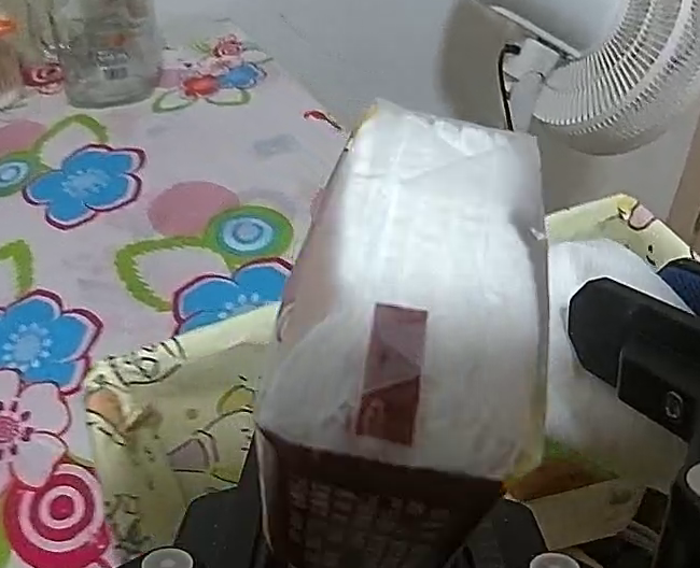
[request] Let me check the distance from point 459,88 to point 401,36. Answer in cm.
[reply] 13.3 cm
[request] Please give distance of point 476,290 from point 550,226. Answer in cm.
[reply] 16.4 cm
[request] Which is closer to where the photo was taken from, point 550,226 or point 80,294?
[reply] point 550,226
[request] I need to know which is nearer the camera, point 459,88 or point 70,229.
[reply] point 70,229
